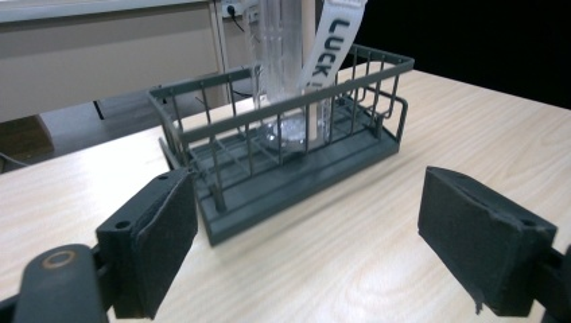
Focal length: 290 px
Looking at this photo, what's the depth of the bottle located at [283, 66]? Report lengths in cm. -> 24.0 cm
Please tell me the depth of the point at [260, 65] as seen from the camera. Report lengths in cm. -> 25.0 cm
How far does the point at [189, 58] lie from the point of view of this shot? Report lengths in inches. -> 60.8 in
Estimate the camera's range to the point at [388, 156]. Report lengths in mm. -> 335 mm
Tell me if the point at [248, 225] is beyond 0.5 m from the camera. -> no
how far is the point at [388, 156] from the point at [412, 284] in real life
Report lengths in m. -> 0.161 m
